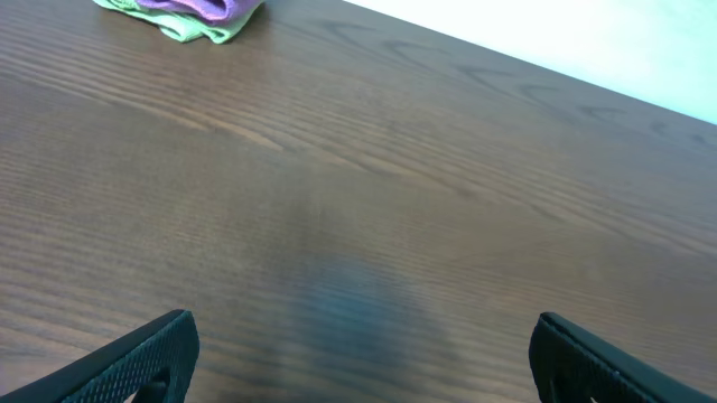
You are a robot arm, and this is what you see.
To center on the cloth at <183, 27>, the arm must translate left.
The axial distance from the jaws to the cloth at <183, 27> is 13 inches.
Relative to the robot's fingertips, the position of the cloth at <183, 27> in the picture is higher.
